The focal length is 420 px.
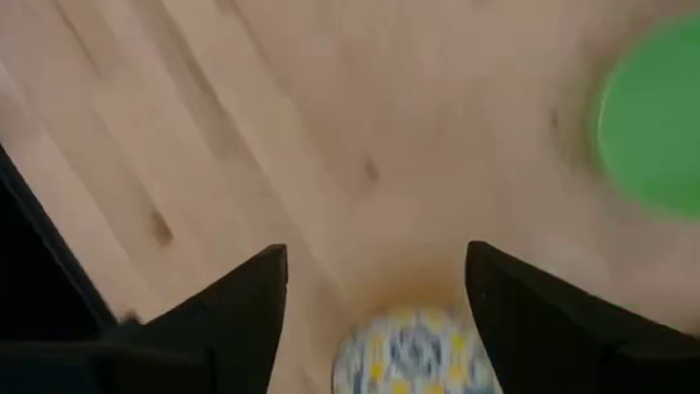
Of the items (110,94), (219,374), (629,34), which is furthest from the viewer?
(110,94)

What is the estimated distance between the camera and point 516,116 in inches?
12.01

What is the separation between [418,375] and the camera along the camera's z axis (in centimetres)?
30.1

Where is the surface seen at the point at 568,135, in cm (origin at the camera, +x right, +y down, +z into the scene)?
(15.7, -4.4, 30.5)

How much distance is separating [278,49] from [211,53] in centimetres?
5.3

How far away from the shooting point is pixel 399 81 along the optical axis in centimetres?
30.6

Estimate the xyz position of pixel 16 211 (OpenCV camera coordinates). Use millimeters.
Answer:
(-313, 14, 375)

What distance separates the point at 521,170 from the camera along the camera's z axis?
314 mm

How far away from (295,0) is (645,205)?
0.296 metres

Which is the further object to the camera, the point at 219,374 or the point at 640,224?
the point at 640,224

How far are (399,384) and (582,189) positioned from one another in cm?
19.5

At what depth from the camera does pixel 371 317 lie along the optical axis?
13.87 inches

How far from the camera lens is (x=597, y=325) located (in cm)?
6.5

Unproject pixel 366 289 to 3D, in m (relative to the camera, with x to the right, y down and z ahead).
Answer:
(0.013, 0.076, 0.347)

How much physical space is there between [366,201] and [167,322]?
0.886 feet

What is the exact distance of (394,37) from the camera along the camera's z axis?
299 mm

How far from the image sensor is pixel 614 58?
291 millimetres

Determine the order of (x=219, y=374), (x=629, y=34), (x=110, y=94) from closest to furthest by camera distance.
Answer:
1. (x=219, y=374)
2. (x=629, y=34)
3. (x=110, y=94)

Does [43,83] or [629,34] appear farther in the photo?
[43,83]

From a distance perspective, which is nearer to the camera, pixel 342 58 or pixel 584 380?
pixel 584 380

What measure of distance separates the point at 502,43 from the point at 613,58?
0.076 m

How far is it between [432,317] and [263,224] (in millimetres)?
151

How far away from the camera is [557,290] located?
0.079m
